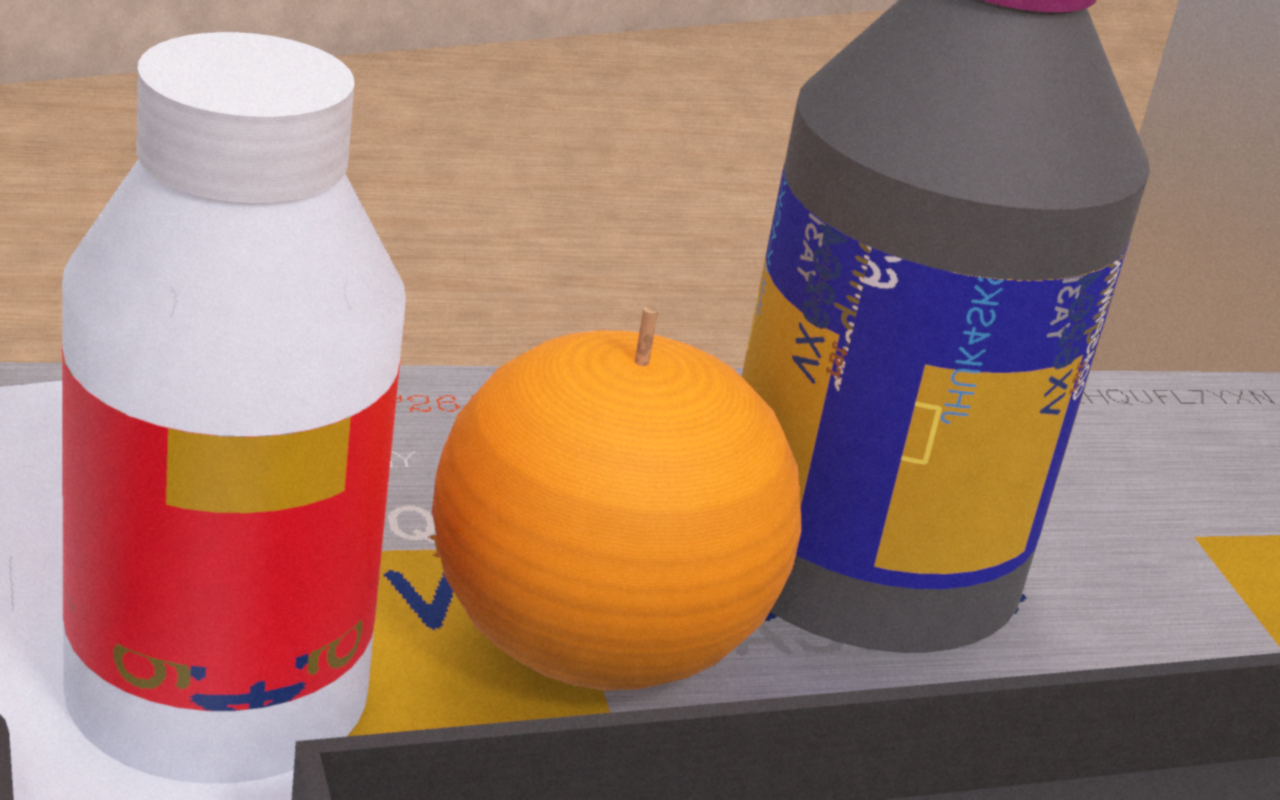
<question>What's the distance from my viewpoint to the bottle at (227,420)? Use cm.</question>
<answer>28.1</answer>
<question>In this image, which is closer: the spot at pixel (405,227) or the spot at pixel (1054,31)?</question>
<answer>spot at pixel (1054,31)</answer>
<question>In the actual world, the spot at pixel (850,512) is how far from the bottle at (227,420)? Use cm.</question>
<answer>12.5</answer>
